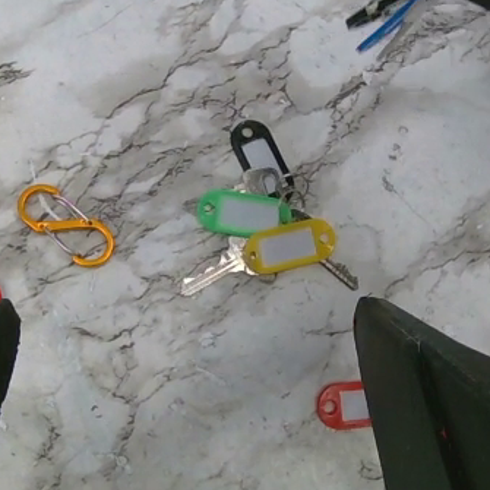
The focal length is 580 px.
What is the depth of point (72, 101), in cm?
29.3
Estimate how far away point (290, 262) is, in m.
0.29
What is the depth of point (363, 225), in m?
0.31
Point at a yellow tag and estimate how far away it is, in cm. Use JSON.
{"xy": [293, 246], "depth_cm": 29.0}
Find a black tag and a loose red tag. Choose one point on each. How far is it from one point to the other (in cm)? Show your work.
Black tag: pixel (256, 148), depth ≈ 30.4 cm
Loose red tag: pixel (341, 402), depth ≈ 27.9 cm
Gap across the image ≈ 13.4 cm
Depth gap = 30.4 - 27.9 = 2.5 cm
Distance = √(gap across the image² + depth gap²) = √(13.4² + 2.5²) = 13.6 cm
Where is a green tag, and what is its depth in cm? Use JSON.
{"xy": [242, 211], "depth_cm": 29.0}
